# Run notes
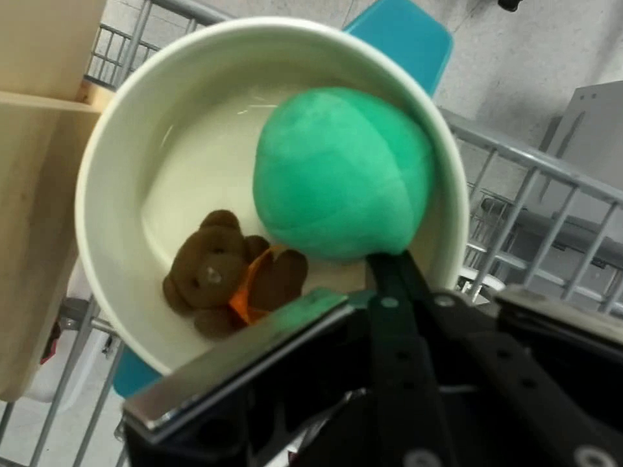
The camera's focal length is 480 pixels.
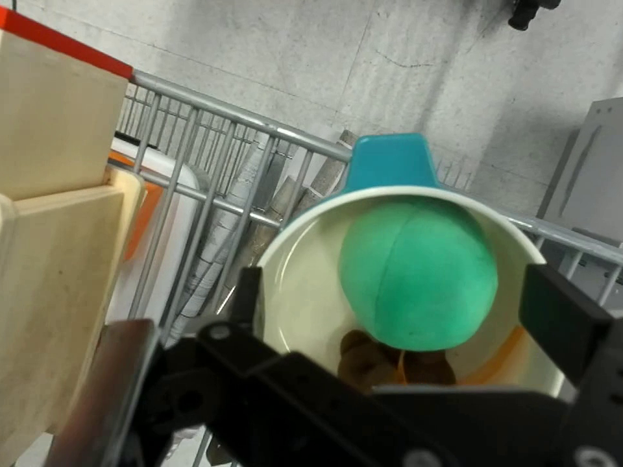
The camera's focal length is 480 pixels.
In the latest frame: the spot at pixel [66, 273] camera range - 199 mm.
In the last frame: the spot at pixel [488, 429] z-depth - 86 mm.
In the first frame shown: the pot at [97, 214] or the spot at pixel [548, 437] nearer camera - The spot at pixel [548, 437].
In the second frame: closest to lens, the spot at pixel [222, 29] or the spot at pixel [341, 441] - The spot at pixel [341, 441].
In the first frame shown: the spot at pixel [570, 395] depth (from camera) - 110 mm.
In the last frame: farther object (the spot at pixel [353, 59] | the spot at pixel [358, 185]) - The spot at pixel [353, 59].
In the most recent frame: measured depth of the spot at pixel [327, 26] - 894 mm.
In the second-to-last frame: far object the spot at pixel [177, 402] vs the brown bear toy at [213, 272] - The brown bear toy at [213, 272].
